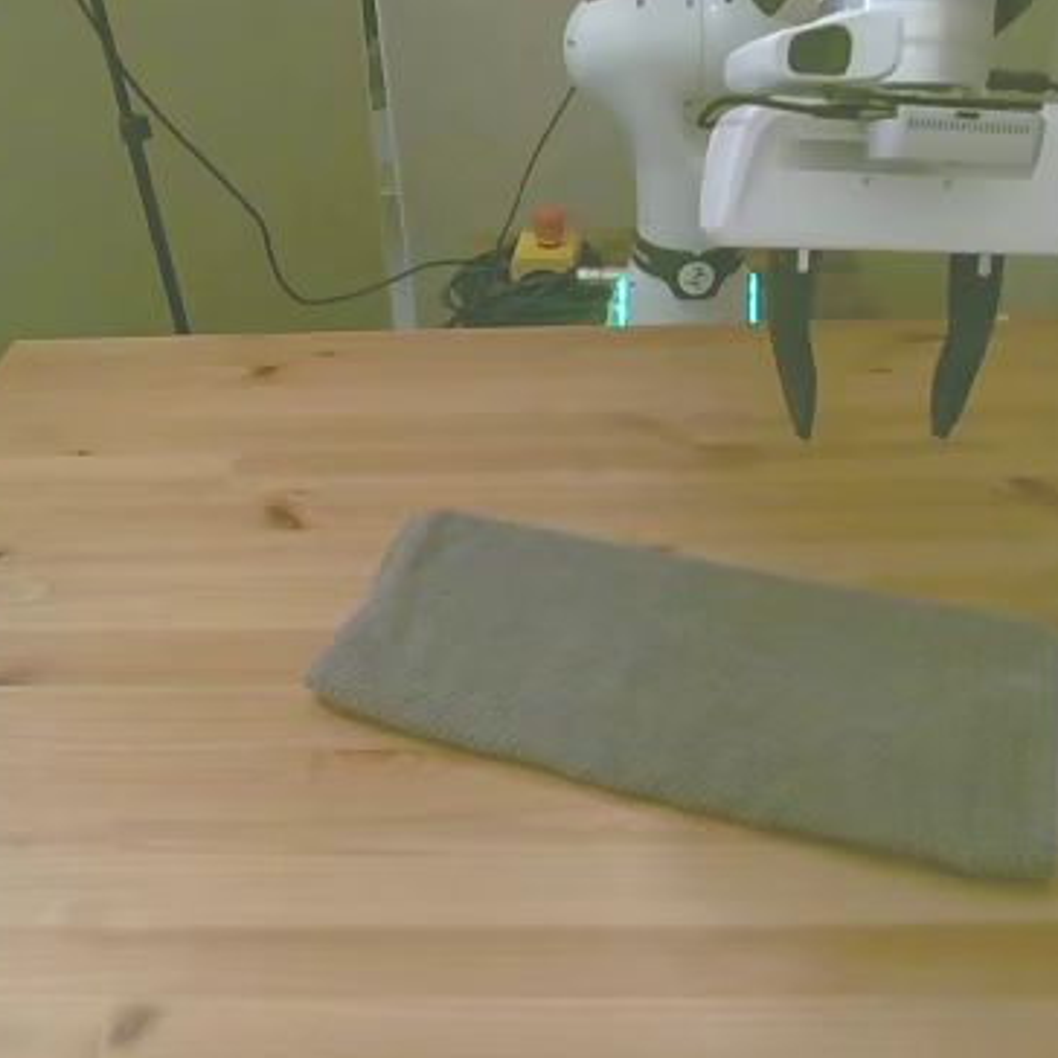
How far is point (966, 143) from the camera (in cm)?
58.5
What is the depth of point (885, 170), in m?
0.577
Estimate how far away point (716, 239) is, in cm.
58.4
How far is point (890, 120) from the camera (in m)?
0.564
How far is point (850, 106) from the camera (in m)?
0.557
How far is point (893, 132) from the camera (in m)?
0.574
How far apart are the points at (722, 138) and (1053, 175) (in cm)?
17.6
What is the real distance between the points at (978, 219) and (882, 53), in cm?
10.5
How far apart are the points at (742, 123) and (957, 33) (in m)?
0.109
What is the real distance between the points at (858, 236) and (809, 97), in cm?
7.5
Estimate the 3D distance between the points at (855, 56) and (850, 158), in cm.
5.1
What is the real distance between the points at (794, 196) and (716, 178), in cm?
4.0
